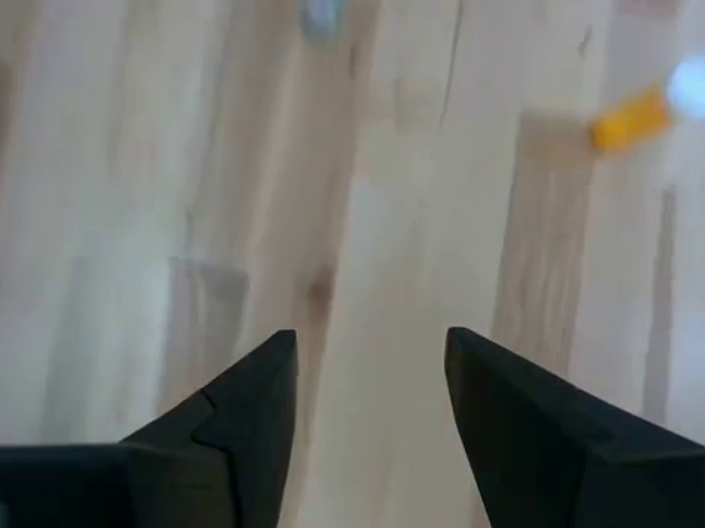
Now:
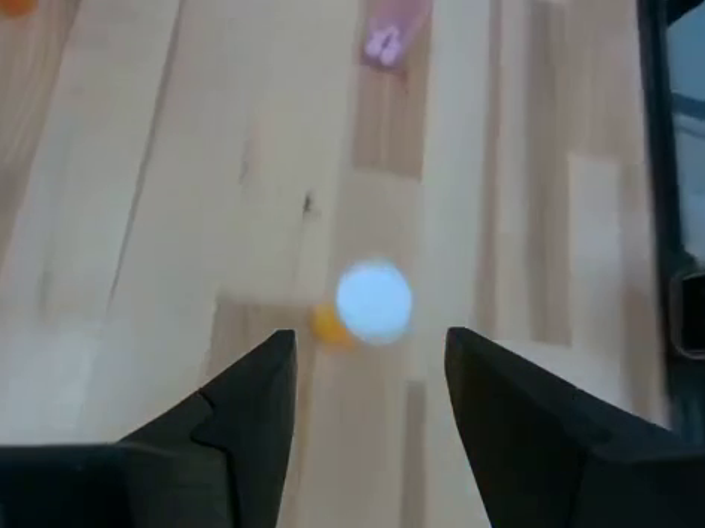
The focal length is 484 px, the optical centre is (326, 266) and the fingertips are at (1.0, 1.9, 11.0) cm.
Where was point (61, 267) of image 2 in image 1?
[408, 70]
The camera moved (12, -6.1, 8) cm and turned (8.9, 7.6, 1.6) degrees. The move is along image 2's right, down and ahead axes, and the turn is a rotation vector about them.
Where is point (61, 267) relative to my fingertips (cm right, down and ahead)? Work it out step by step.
In image 1: (408, 70)
Lens distortion: small
Without the rotation = (408, 70) rotated by (-8.9, -7.6, -1.6) degrees = (336, 154)
Disparity in x = 336 − 61 = 275 px
Pixels from centre = 336 − 326 = 10 px
Depth = (focal length × move right − pixels from centre × move ahead) / disparity = (484 × 12 − 10 × 8) / 275 = (5808 − 80) / 275 = 5728 / 275 = 20.8 cm
Right of the camera = (x − centre x) × depth / focal length = (61 − 326) × 20.8 / 484 = -11.4 cm
Down from the camera = (y − centre y) × depth / focal length = (267 − 266) × 20.8 / 484 = 0.0 cm
From the fingertips = (right, down, depth) − fingertips = (-11.4, 0.0, 20.8) − (1.0, 1.9, 11.0) = (-12.4, -1.9, 9.8) cm
Between the fingers? no
